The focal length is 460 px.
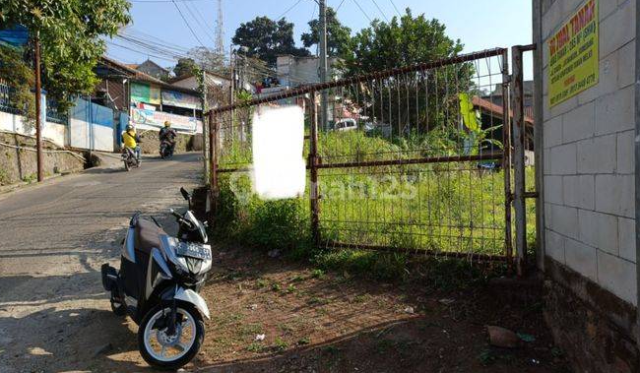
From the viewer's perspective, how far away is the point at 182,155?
824 inches

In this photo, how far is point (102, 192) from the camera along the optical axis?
10.1 metres

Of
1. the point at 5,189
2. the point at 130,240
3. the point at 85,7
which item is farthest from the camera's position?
the point at 5,189

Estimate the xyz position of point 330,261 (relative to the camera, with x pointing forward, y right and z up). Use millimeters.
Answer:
(4721, 106, -760)

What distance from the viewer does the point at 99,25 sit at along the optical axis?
24.4 ft

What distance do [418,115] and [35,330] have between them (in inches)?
151

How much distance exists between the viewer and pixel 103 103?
70.7ft

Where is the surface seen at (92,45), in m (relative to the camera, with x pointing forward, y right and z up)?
(7.31, -3.57, 2.21)

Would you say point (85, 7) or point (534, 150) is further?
point (85, 7)

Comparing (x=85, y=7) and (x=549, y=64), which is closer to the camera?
(x=549, y=64)

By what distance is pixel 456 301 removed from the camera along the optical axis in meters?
3.70

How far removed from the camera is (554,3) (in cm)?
315

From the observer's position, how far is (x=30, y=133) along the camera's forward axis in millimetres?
13196

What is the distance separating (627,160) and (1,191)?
1220 cm

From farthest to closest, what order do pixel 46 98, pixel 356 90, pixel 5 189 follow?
pixel 46 98 → pixel 5 189 → pixel 356 90

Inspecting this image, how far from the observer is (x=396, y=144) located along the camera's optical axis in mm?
4312

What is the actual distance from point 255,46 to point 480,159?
185 ft

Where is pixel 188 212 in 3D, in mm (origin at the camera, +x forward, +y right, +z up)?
(3814, -1076, -210)

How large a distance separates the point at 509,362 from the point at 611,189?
1.31 metres

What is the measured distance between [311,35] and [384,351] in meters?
54.3

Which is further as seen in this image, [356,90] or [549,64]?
[356,90]

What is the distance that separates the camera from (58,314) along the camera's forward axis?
14.2 ft

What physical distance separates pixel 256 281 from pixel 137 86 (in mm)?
26614
